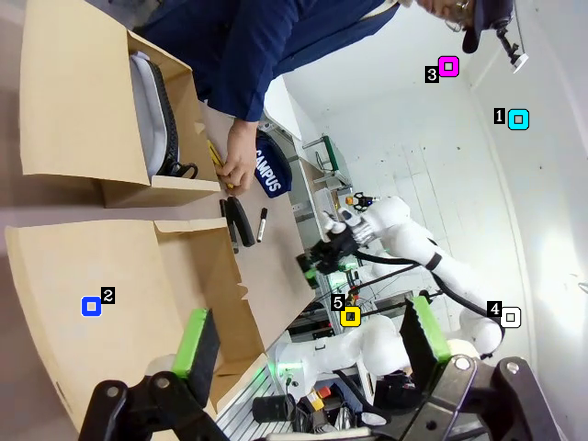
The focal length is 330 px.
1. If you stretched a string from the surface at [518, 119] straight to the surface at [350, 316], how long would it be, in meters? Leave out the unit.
2.48
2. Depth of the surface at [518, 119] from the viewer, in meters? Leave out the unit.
2.63
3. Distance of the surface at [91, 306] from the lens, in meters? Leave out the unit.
0.22
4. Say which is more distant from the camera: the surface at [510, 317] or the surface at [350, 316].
surface at [510, 317]
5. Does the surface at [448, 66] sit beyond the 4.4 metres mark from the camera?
no
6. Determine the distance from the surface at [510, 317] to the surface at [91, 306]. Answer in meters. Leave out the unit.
4.15
